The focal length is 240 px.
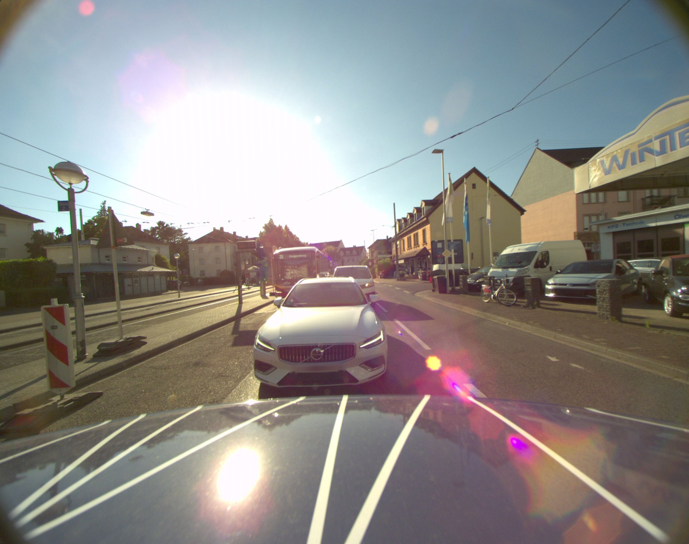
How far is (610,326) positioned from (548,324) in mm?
1156

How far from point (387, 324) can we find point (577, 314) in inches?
227

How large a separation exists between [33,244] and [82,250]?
46.9 feet

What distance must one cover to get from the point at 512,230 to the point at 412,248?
41.1ft

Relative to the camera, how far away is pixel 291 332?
3319 millimetres

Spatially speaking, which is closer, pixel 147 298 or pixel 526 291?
pixel 526 291

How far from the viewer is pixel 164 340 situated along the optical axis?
6298 mm

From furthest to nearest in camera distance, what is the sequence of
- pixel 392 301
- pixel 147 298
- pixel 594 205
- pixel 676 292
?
pixel 594 205, pixel 147 298, pixel 392 301, pixel 676 292

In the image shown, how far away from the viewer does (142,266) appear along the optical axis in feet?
96.2

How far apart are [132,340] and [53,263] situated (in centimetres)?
2285

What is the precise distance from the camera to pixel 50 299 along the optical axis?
18945mm

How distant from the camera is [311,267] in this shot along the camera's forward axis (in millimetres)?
14283

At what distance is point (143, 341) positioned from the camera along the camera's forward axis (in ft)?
20.7

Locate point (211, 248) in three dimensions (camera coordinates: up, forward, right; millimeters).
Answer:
(6403, 58736, -32577)

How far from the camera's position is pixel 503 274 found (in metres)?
11.0

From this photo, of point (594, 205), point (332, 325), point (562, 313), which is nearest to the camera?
point (332, 325)

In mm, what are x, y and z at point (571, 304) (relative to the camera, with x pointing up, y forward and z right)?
(-1085, 8981, 8365)

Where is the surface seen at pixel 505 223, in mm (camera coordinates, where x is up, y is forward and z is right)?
(6112, 29058, 19207)

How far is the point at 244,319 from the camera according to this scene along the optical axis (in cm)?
949

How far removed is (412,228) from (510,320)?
94.3 ft

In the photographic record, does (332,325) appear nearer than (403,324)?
Yes

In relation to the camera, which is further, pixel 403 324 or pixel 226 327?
pixel 226 327

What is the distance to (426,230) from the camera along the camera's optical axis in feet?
98.9
